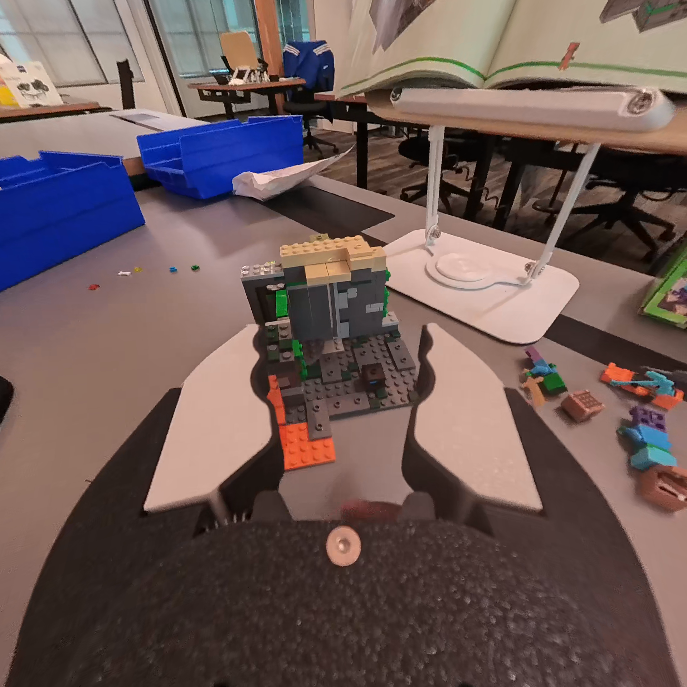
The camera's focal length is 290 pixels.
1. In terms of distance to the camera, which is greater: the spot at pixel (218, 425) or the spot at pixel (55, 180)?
The spot at pixel (55, 180)
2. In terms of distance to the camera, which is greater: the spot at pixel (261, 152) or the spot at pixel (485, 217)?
The spot at pixel (485, 217)
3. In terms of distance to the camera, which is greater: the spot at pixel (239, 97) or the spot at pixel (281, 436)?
The spot at pixel (239, 97)
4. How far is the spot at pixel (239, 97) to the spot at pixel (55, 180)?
3.287 meters
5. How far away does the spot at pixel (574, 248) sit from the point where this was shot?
1.766 meters
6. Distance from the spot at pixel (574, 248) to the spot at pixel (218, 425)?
2.306 meters
